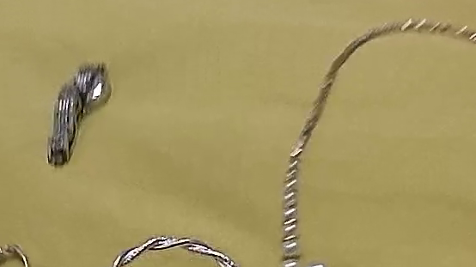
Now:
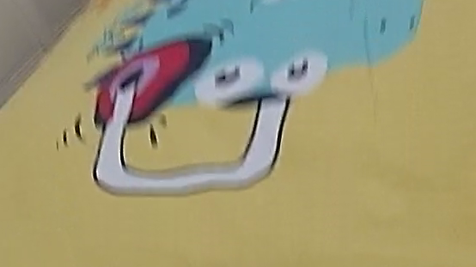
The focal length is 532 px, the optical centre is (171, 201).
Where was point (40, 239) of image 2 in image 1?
out of view
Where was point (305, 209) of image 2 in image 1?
out of view
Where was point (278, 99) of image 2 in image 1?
out of view
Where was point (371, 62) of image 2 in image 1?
out of view
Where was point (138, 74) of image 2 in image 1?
out of view
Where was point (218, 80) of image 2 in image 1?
out of view
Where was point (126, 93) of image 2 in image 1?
out of view
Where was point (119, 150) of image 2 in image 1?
out of view
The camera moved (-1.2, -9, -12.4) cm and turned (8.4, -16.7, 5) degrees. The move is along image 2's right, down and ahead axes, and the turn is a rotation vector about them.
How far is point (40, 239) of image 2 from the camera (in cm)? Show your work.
Match in image 1: out of view, so can't triangulate
Depth by eye: about 56.1 cm
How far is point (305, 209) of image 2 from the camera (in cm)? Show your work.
Match in image 1: out of view, so can't triangulate
Depth by eye: about 39.5 cm
